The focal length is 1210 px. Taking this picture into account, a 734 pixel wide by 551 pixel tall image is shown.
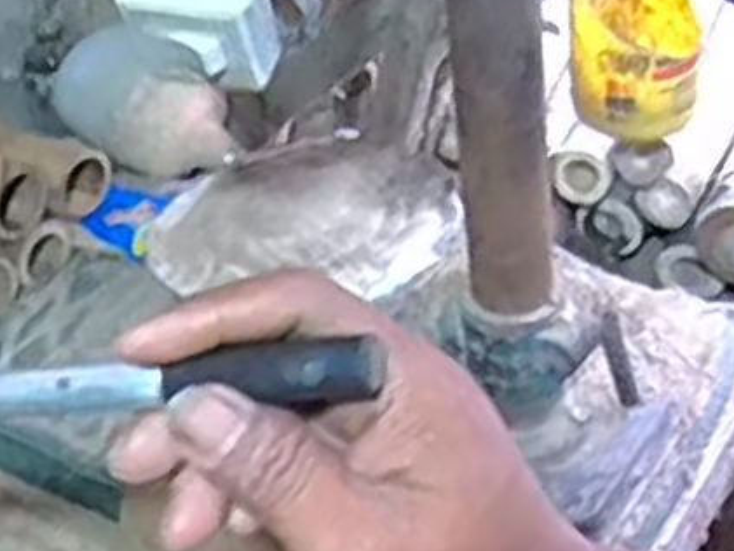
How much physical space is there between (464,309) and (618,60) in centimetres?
23.2

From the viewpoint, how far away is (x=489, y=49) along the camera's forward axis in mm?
565

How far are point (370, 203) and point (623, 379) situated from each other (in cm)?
18.4

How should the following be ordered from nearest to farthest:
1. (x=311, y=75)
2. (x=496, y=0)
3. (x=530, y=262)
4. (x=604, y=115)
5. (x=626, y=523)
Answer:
(x=496, y=0) → (x=530, y=262) → (x=626, y=523) → (x=604, y=115) → (x=311, y=75)

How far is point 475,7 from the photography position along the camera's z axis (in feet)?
1.814

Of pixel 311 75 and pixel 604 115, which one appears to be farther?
pixel 311 75

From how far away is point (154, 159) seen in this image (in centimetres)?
98.6

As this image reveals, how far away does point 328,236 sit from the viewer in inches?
27.85

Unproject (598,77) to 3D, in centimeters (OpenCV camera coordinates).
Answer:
(15.8, -13.4, 80.3)

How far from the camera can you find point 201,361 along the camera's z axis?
31.9 cm

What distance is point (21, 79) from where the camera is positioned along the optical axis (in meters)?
1.079

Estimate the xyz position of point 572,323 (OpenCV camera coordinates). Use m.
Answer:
(0.113, 0.026, 0.653)

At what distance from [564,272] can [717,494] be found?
0.191 meters

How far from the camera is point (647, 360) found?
761 millimetres

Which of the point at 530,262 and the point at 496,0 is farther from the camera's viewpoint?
the point at 530,262

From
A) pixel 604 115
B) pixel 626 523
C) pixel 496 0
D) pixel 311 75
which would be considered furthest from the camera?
pixel 311 75

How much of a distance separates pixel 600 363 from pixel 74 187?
0.448 m

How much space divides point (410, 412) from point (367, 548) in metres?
0.034

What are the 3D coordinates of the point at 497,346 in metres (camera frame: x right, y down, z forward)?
(0.072, 0.038, 0.657)

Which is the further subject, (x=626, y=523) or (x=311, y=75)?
(x=311, y=75)

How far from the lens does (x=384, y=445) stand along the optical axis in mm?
314

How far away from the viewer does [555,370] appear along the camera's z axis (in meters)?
0.658

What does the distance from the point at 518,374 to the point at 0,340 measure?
40.2 centimetres
